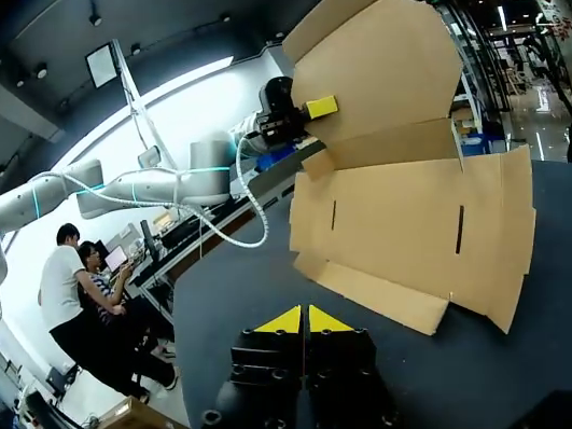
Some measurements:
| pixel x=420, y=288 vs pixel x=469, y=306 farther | Pixel x=420, y=288. |
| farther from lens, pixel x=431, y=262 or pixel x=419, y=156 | Pixel x=419, y=156. |
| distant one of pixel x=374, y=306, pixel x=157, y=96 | Pixel x=157, y=96. |
